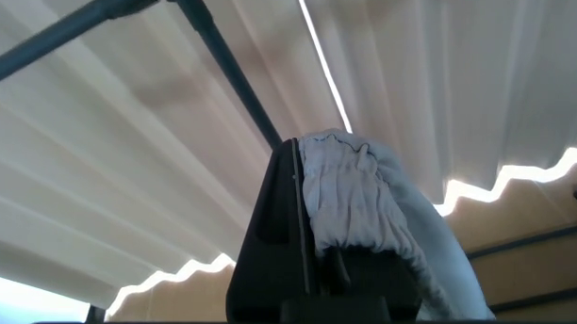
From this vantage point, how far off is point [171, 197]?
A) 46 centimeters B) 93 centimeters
B
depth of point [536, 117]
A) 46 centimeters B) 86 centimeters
B
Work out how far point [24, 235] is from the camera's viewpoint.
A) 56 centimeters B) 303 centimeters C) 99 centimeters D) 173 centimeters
C
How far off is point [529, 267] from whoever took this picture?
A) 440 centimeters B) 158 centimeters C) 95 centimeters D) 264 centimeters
C
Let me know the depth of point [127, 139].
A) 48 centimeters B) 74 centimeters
B
